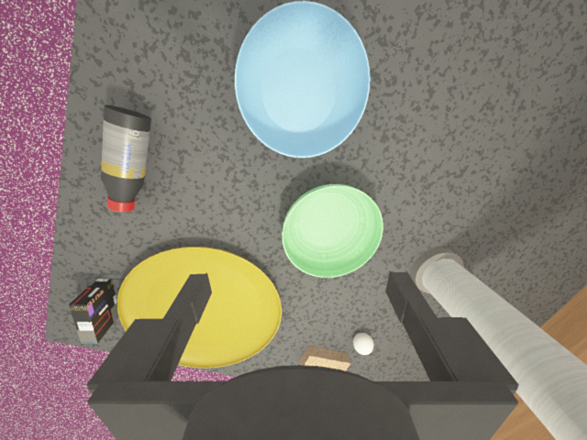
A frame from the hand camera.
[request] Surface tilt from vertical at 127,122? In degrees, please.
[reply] Around 66°.
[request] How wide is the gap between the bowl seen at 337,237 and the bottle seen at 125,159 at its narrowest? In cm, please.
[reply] Around 19.4 cm.
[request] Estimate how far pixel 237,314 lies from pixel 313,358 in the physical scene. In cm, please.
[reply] Around 18.2 cm.
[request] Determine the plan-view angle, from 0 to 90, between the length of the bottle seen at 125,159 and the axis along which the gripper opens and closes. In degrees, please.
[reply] Around 70°.
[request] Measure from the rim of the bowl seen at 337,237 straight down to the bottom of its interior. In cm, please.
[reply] Around 4.5 cm.
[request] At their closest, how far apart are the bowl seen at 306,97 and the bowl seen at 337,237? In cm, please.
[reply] Around 4.4 cm.
